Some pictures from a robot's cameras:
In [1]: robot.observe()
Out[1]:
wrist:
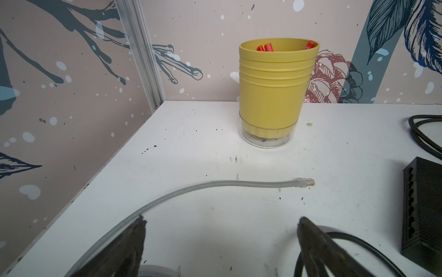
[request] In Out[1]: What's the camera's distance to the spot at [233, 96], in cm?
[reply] 48.4 cm
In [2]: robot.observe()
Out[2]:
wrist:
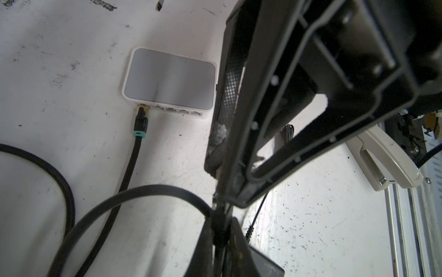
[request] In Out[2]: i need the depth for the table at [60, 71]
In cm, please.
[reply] 18.1 cm
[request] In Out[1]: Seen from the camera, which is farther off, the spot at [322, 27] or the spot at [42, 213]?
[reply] the spot at [322, 27]
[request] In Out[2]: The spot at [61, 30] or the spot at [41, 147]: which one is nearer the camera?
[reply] the spot at [41, 147]
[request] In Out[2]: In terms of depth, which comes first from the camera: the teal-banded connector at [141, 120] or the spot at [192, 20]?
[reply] the teal-banded connector at [141, 120]
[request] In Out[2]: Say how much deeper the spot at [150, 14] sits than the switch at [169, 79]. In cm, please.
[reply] 4.7 cm
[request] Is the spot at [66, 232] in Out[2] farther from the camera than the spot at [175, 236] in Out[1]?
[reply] no
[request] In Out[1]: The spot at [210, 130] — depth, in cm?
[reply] 34.5 cm
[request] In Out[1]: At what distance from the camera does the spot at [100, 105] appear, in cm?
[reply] 33.5 cm
